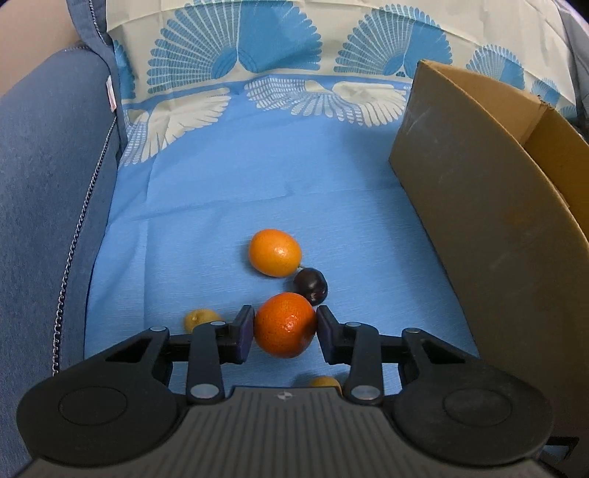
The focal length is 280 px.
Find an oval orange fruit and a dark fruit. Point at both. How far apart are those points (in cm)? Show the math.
Oval orange fruit: pixel (275, 252), depth ≈ 20.0 cm
Dark fruit: pixel (311, 286), depth ≈ 19.3 cm
Difference across the image ≈ 3.5 cm
Depth difference = 20.0 - 19.3 = 0.7 cm
Total distance = sqrt(difference across the image^2 + depth difference^2) = sqrt(3.5^2 + 0.7^2) = 3.6 cm
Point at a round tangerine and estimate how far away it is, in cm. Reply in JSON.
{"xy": [285, 325], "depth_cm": 13.6}
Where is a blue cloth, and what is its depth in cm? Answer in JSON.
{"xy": [221, 191], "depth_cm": 26.4}
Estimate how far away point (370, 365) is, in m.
0.071
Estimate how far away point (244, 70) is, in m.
0.360
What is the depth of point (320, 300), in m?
0.196
